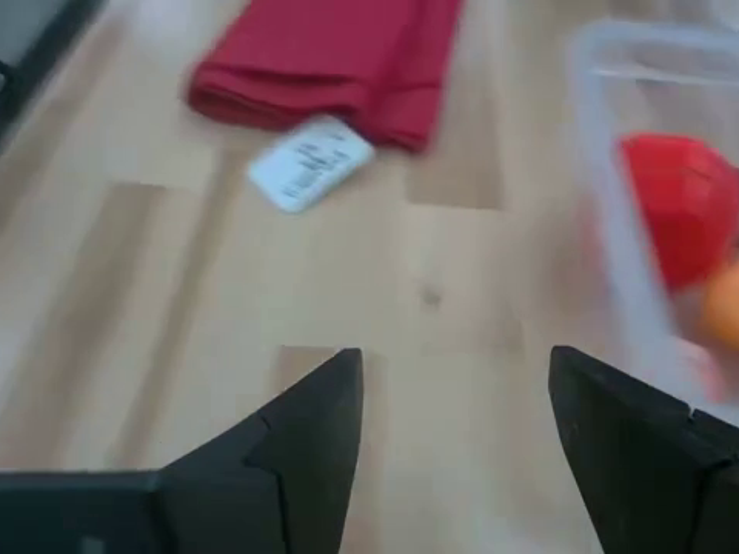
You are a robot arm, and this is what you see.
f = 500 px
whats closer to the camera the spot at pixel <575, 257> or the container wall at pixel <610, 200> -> It looks like the container wall at pixel <610, 200> is nearer.
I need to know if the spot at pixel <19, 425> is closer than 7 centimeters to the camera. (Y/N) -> N.
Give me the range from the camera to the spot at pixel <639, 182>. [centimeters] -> It's roughly 16.1 centimeters from the lens.
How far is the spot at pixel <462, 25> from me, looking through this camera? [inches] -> 12.4 inches or so.
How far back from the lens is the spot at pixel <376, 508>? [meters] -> The depth is 0.155 meters.
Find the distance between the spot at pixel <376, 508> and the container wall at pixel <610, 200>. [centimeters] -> About 11.7 centimeters.
